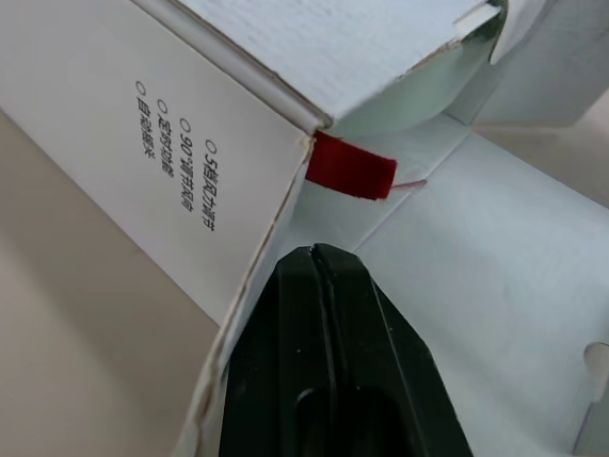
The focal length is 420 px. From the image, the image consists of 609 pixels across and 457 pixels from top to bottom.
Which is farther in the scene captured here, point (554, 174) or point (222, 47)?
point (554, 174)

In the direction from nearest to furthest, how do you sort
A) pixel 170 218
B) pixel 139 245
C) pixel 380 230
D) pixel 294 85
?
pixel 294 85
pixel 170 218
pixel 139 245
pixel 380 230

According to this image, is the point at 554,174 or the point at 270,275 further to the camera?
the point at 554,174

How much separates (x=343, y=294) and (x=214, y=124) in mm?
34

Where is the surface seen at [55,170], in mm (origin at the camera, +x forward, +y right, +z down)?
(124, -76, -17)

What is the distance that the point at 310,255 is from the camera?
3.17 inches

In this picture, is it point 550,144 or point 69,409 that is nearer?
point 69,409

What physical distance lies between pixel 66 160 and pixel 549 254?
0.168 metres

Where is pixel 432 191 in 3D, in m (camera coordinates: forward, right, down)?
(0.161, 0.049, -0.014)

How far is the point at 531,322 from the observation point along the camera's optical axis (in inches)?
5.44

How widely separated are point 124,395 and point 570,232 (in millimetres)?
170

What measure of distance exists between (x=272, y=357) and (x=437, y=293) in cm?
8.9

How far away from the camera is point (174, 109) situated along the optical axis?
68 millimetres

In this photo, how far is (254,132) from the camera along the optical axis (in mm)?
61

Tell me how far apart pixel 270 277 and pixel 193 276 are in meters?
0.035

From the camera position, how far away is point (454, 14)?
0.228 feet

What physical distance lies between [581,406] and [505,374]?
0.082 feet

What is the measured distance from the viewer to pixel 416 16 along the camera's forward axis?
0.220 feet

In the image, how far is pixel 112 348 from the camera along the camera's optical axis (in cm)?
10.2

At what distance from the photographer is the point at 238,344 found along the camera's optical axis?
0.062 meters

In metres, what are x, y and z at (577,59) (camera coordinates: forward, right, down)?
(0.168, 0.108, -0.067)

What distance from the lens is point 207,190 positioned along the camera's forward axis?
0.236 ft

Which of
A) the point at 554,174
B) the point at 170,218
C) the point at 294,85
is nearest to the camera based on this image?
the point at 294,85
